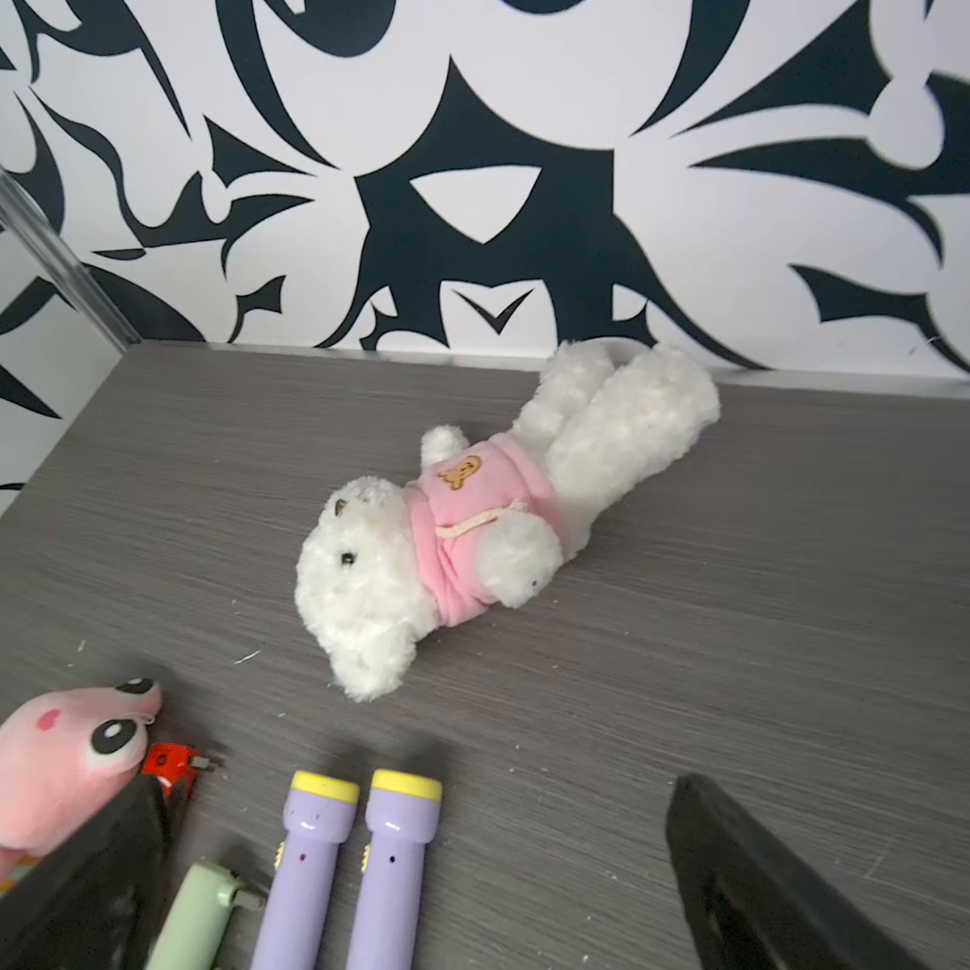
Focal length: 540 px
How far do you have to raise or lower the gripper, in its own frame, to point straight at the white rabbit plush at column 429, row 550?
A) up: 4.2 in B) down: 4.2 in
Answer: B) down: 4.2 in
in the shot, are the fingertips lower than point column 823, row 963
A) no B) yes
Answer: A) no
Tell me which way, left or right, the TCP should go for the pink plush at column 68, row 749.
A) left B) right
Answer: A) left
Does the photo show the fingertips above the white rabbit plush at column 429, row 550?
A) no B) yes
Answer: A) no
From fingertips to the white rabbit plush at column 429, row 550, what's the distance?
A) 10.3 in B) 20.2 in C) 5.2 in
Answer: A) 10.3 in
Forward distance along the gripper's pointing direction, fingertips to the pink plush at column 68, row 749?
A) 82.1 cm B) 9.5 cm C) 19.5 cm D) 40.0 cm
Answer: C) 19.5 cm
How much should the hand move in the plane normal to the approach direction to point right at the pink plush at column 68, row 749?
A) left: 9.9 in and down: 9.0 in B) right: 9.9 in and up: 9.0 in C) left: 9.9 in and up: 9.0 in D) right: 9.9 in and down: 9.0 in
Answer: A) left: 9.9 in and down: 9.0 in
